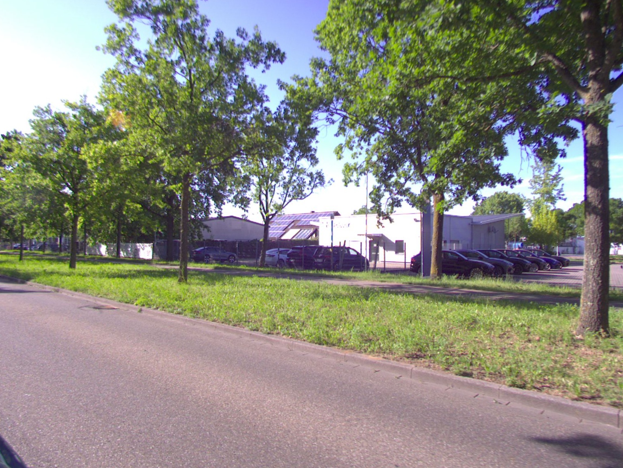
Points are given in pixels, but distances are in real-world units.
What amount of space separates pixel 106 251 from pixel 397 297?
167ft

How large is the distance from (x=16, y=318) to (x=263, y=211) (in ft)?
56.4

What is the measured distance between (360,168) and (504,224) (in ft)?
121

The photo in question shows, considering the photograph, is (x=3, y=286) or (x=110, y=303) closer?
(x=110, y=303)

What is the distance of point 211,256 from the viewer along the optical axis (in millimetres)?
38116

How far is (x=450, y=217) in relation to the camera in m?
40.3

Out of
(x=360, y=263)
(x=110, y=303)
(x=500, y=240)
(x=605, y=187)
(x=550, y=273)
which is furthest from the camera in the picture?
(x=500, y=240)

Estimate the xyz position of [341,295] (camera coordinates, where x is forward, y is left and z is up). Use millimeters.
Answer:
(10673, -776, -1573)

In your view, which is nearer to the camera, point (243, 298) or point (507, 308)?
point (507, 308)

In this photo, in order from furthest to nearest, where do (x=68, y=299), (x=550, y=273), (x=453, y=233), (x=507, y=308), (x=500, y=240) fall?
(x=500, y=240), (x=453, y=233), (x=550, y=273), (x=68, y=299), (x=507, y=308)

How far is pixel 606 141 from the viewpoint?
6.01 m

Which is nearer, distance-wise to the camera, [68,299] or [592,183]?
[592,183]

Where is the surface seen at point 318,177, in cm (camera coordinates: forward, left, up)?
(2376, -40, 320)

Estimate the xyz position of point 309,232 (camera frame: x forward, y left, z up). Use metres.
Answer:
(64.33, 0.28, 0.26)

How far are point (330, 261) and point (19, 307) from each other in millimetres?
17414

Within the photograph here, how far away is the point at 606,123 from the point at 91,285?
14.4m

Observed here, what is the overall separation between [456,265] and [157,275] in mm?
16158

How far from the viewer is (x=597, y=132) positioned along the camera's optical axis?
6.08 metres

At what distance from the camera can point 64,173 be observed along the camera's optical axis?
2025 centimetres

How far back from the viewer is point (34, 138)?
19.9m

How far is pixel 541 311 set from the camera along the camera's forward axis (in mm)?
8061

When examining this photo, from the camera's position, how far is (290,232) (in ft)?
220

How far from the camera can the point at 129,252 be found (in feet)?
154
